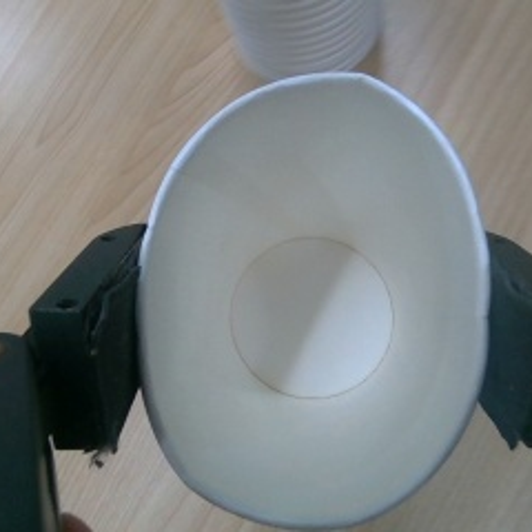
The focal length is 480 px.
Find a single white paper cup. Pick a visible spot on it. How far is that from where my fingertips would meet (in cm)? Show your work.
Where the fingertips would meet: pixel (311, 274), depth ≈ 11.2 cm
Single white paper cup: pixel (313, 333), depth ≈ 14.4 cm
Forward = object depth - fingertip depth = 14.4 - 11.2 = 3.2 cm
Right of the fingertips ≈ 0.4 cm
Down from the fingertips ≈ 1.8 cm
Straight-line distance = √(forward² + right² + down²) = √(3.2² + 0.4² + 1.8²) = 3.7 cm
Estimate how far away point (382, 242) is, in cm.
13.0
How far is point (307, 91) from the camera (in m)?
0.094
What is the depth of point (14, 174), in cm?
25.4
